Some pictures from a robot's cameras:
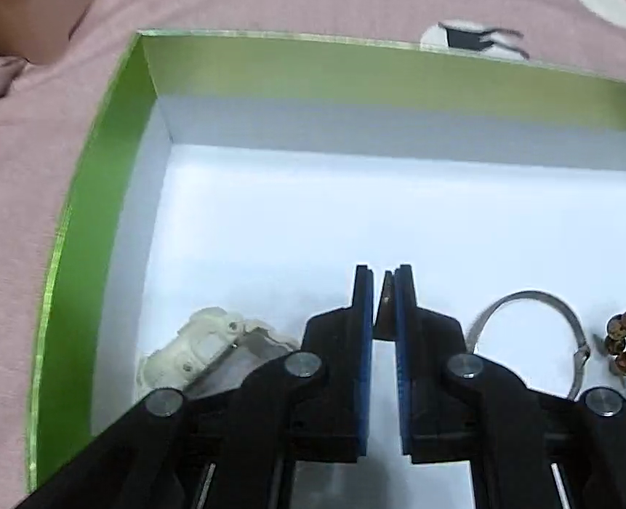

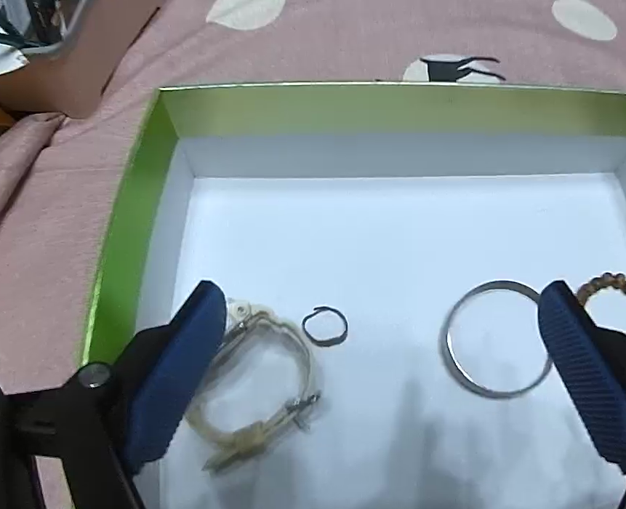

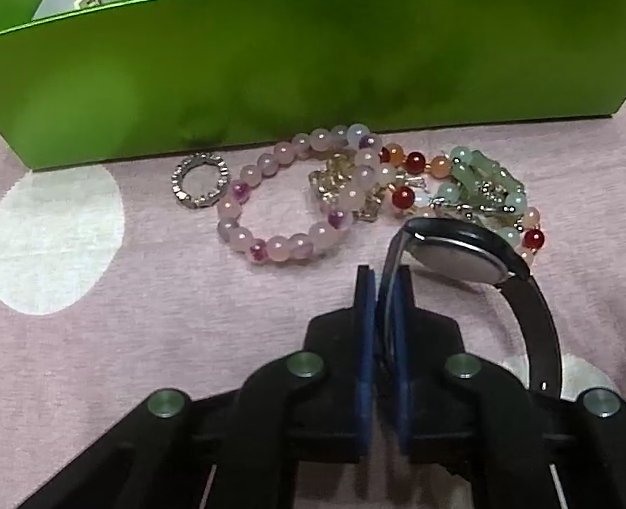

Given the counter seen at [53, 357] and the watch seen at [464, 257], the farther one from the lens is the counter.
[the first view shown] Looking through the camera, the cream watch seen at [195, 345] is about 134 millimeters away.
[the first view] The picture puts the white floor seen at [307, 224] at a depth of 196 millimeters.
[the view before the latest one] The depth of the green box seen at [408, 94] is 192 millimeters.
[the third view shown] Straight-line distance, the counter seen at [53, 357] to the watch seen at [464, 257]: 141 millimeters.
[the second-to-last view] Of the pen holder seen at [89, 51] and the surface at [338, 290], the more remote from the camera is the pen holder seen at [89, 51].
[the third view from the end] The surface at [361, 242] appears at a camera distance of 194 millimeters.
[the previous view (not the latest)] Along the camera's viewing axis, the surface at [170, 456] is 188 millimeters out.
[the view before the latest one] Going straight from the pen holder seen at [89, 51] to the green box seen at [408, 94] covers 229 millimeters.
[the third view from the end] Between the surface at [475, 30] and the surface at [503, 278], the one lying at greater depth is the surface at [475, 30].
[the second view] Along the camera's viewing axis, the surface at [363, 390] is 200 millimeters out.
